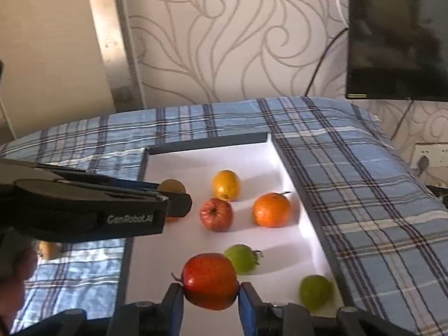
Which object, the red apple at (209, 282) or the small red fruit at (217, 214), has more distance to the camera? Answer in a sentence.
=> The small red fruit is further away.
Let's figure out how wide the red apple at (209, 282) is. Answer in a sentence.
=> I'd put it at 25 millimetres.
Quick one: depth of the yellow fruit at (227, 184)? Tell me briefly.
=> Somewhere near 355 millimetres.
